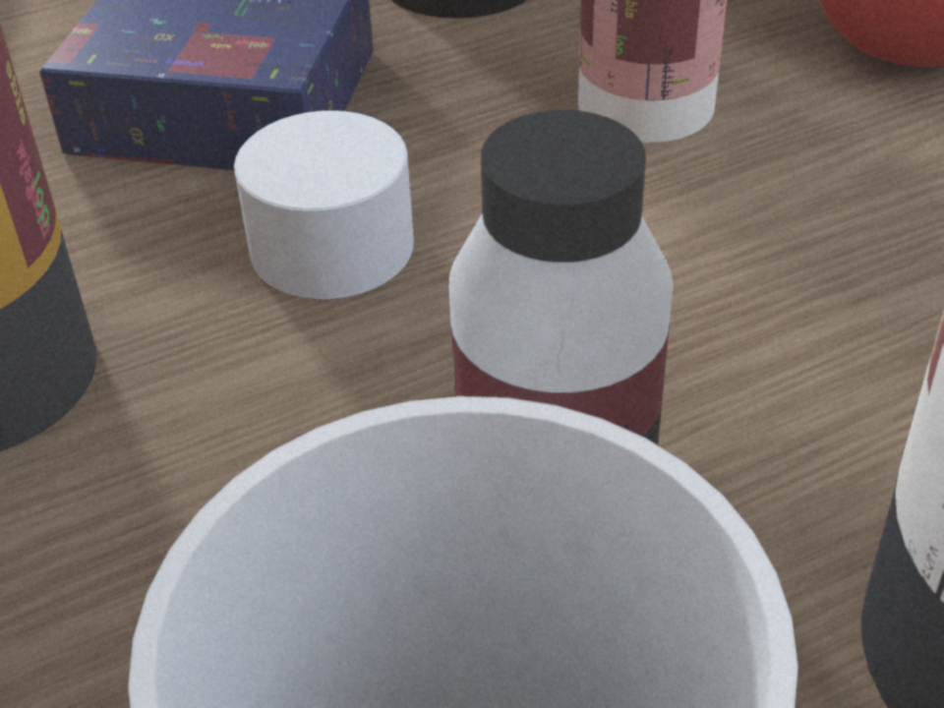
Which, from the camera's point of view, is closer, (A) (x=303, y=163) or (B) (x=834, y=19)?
(A) (x=303, y=163)

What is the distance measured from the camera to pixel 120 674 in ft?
0.916

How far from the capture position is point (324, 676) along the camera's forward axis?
0.218m

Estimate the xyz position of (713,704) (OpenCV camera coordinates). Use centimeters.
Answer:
(3.5, 5.0, 19.4)

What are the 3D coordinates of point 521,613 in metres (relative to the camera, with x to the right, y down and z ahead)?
(0.008, 0.042, 0.220)

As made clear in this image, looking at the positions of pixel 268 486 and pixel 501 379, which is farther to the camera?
pixel 501 379

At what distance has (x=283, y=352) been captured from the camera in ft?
1.148

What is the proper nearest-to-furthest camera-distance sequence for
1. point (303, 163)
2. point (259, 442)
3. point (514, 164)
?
point (514, 164) → point (259, 442) → point (303, 163)

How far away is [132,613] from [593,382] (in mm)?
114

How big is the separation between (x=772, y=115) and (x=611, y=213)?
0.205 m

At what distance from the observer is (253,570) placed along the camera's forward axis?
18.9 cm

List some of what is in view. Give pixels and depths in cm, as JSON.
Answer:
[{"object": "cylinder", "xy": [325, 204], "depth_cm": 34.5}]

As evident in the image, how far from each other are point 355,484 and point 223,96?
0.738 ft

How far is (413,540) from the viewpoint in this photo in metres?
0.207

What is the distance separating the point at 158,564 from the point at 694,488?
160 millimetres

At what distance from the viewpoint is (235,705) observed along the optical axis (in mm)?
197

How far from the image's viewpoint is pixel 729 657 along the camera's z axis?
0.599ft

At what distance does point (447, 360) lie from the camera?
34.6 cm
